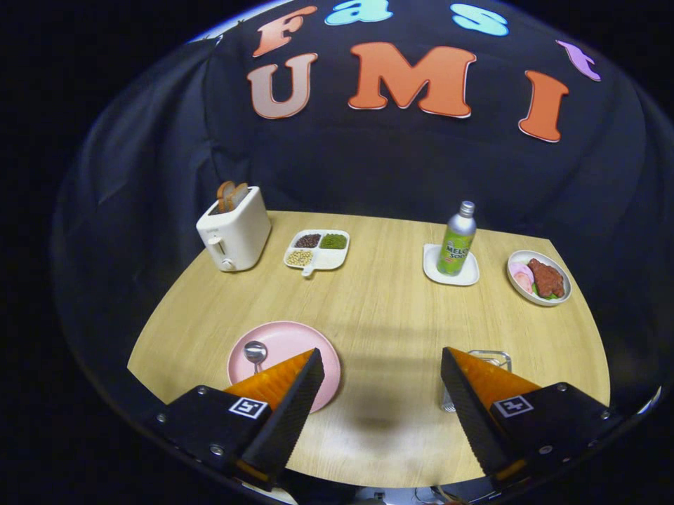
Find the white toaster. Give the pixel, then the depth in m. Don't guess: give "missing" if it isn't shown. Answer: (235, 234), 0.49 meters
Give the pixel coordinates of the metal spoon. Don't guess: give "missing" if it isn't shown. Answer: (255, 351)
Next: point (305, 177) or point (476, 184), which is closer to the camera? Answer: point (476, 184)
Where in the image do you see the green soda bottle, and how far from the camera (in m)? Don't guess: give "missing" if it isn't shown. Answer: (457, 241), 0.40 meters
